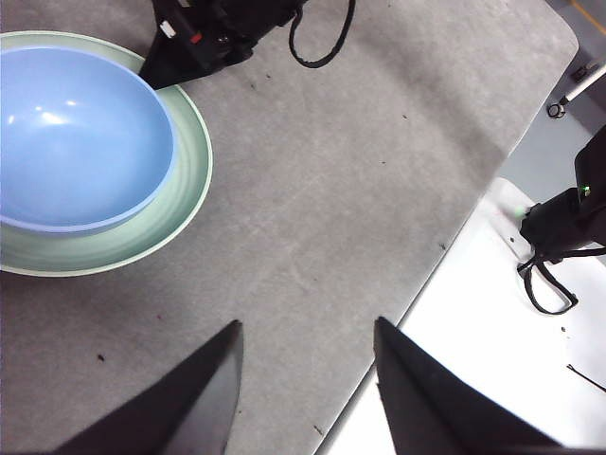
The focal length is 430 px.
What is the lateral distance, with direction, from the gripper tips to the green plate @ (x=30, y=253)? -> 171 millimetres left
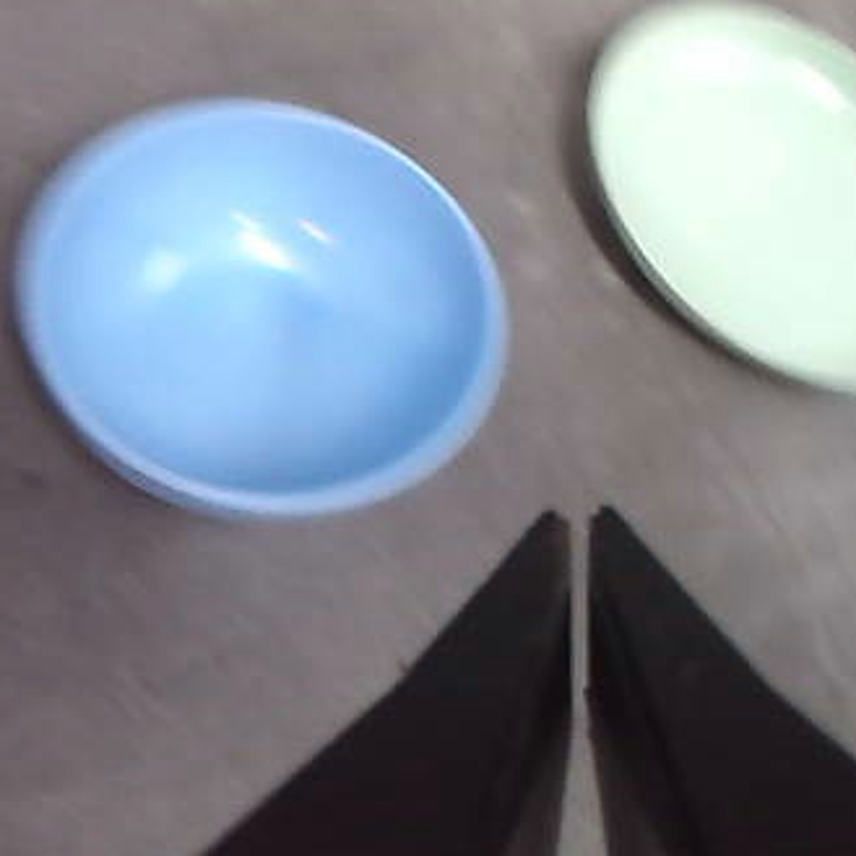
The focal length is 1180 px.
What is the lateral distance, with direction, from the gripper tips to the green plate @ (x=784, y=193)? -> 91 millimetres right
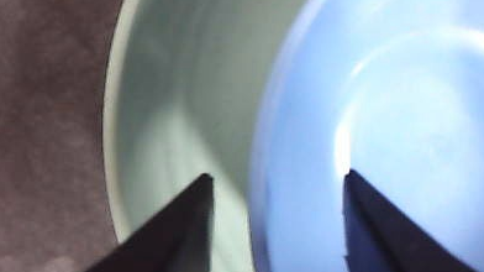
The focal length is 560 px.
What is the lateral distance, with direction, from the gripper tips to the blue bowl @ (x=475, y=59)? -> 58 millimetres right
